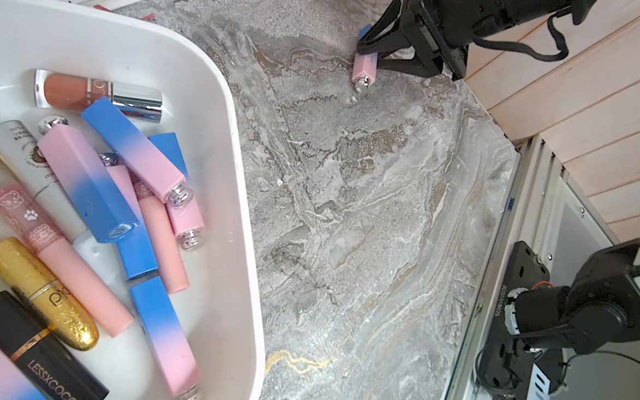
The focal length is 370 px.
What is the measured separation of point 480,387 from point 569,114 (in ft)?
1.395

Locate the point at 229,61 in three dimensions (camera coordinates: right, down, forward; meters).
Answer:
(-0.082, -0.117, 0.337)

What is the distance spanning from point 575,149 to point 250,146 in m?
0.558

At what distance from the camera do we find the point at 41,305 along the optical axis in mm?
200

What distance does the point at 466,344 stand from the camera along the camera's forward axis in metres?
0.392

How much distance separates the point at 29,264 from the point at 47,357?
48 mm

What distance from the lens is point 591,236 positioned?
0.607 metres

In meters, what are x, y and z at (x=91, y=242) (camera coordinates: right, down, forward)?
(-0.144, 0.025, 0.232)

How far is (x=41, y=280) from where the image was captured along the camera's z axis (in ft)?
0.667

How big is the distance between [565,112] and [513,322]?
13.45 inches

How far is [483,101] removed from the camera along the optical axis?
24.64 inches

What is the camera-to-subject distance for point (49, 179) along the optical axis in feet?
0.707

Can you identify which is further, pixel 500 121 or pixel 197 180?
pixel 500 121

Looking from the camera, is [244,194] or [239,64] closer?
[244,194]

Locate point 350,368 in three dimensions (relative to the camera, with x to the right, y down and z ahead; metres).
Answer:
(0.026, 0.137, 0.312)

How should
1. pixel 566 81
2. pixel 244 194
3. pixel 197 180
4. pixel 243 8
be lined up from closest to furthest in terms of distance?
pixel 244 194, pixel 197 180, pixel 243 8, pixel 566 81

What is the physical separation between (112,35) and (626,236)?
81.0 cm

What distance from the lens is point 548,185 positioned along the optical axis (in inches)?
22.78

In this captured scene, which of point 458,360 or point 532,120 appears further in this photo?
point 532,120

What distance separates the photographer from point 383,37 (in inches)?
15.23

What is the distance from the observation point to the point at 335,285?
329 mm

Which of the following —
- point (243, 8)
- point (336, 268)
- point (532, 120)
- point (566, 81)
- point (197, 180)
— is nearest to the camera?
point (197, 180)

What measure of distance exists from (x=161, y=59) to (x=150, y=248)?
0.391 ft
